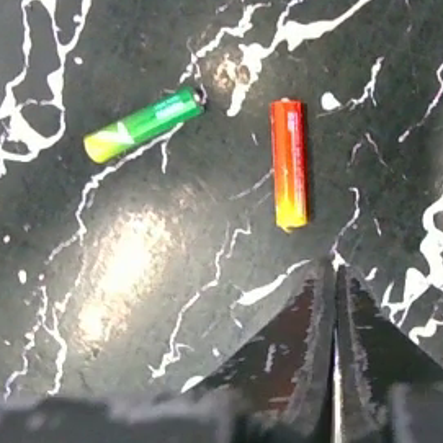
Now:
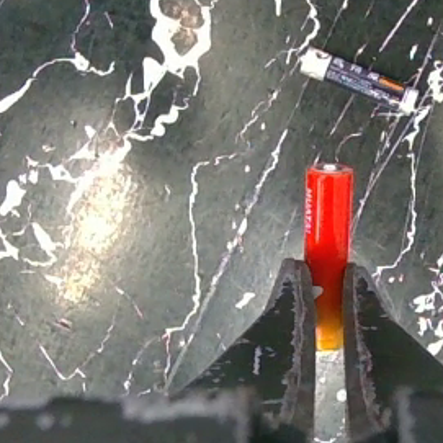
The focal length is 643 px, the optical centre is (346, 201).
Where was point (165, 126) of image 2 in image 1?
[420, 339]
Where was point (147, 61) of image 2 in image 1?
[412, 272]
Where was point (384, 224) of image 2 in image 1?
out of view
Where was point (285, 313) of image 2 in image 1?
on the gripper
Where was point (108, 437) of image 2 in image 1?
on the gripper
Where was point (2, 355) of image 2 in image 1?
out of view
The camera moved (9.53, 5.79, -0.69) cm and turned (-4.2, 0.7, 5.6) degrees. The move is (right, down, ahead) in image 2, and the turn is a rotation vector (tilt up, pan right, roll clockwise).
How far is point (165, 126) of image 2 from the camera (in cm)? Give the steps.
Same point in image 1: (420, 339)
Lens distortion: small
Without the rotation = (420, 339) rotated by (4.2, -0.7, -5.6) degrees = (422, 283)
Shift in x = 422 - 165 = 257 px
Pixels from centre = 422 - 346 = 76 px
Depth = (focal length * move right - pixels from centre * move ahead) / shift = (643 * 9.53 - 76 * (-0.69)) / 257 = (6127.79 - (-52.44)) / 257 = 6180.23 / 257 = 24.0 cm
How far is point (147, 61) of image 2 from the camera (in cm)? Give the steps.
Same point in image 1: (412, 272)
Lens distortion: small
Without the rotation = (412, 272) rotated by (4.2, -0.7, -5.6) degrees = (408, 218)
Shift in x = 408 - 147 = 261 px
Pixels from centre = 408 - 346 = 62 px
Depth = (focal length * move right - pixels from centre * move ahead) / shift = (643 * 9.53 - 62 * (-0.69)) / 261 = (6127.79 - (-42.78)) / 261 = 6170.57 / 261 = 23.6 cm
